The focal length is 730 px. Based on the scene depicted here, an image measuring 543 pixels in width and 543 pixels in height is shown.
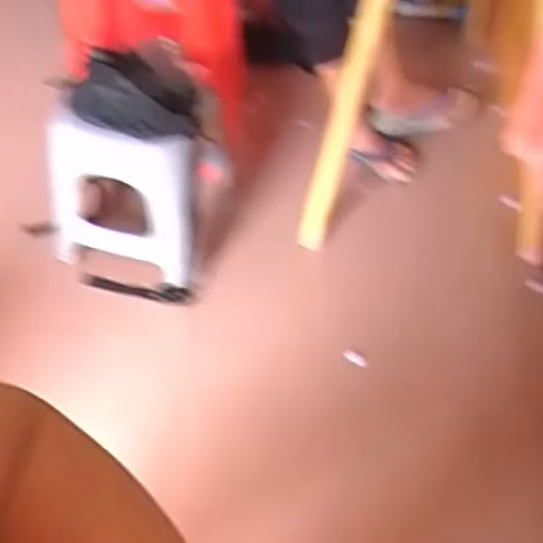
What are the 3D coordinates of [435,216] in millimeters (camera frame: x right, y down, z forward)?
(367, -123, 1620)

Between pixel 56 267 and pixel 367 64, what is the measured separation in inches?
30.96

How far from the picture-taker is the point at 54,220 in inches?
58.59

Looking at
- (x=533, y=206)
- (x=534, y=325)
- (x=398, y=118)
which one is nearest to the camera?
(x=534, y=325)

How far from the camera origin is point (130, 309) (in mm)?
1441

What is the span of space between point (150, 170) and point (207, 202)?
0.269 metres

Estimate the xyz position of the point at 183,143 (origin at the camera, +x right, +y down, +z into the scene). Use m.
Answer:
(-0.151, -0.217, 1.247)

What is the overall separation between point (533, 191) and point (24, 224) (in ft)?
3.531

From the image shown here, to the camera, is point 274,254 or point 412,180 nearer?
point 274,254

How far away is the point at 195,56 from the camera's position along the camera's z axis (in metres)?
1.859

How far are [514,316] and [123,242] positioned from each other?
0.770 metres

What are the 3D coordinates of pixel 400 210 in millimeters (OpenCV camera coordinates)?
(290, -137, 1644)

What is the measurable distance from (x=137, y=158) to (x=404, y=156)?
2.313ft

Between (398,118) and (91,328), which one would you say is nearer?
(91,328)

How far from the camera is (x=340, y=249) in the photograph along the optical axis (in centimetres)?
158.1

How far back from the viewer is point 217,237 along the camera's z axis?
59.99 inches

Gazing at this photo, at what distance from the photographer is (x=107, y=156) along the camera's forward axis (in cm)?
129.2

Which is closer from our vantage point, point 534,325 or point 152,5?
point 534,325

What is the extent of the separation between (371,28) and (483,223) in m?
0.482

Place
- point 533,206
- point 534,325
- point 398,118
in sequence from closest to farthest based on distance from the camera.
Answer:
1. point 534,325
2. point 533,206
3. point 398,118

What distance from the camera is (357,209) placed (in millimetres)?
1642

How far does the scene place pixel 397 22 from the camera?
2049 mm

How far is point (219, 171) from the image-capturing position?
1.507m
